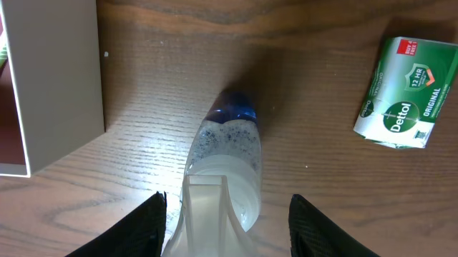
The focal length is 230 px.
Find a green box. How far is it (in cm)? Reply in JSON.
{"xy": [413, 75], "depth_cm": 18.2}
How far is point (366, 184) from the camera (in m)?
0.244
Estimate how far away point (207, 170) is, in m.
0.112
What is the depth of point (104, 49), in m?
0.218
